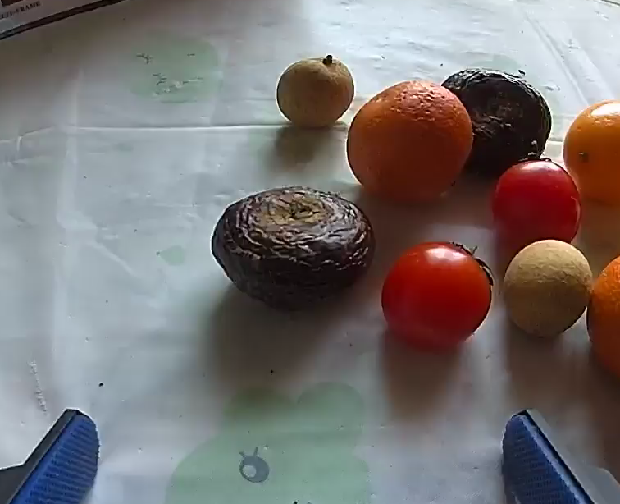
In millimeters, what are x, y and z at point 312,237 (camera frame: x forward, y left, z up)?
(121, 0, 3)

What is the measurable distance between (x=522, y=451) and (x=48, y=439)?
0.101 metres

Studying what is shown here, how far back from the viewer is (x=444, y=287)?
0.114 m

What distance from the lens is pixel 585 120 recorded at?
0.150m

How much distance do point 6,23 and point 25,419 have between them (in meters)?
0.262

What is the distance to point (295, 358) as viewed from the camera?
12.3 centimetres

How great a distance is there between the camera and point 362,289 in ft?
0.449

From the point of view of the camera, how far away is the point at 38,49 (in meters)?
0.238

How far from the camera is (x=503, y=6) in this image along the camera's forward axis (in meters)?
0.266

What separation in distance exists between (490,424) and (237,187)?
10.5 centimetres

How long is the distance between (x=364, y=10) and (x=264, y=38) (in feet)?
0.206

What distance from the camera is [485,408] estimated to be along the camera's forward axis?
0.376ft

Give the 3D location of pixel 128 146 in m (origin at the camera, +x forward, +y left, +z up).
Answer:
(0.177, 0.067, 0.040)

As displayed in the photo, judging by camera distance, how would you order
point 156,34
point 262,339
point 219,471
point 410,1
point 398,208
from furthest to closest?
point 410,1, point 156,34, point 398,208, point 262,339, point 219,471

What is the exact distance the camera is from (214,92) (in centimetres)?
19.8

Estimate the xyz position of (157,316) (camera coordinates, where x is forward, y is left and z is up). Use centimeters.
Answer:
(13.1, 4.1, -1.7)

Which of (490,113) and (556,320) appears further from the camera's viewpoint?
(490,113)

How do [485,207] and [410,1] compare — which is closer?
[485,207]

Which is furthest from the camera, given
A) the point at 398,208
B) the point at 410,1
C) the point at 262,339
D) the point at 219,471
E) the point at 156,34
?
the point at 410,1

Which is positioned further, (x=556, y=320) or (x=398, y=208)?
(x=398, y=208)

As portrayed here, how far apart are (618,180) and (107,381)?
0.551 ft

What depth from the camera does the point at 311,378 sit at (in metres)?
0.120

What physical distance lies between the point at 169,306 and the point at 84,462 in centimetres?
4.9
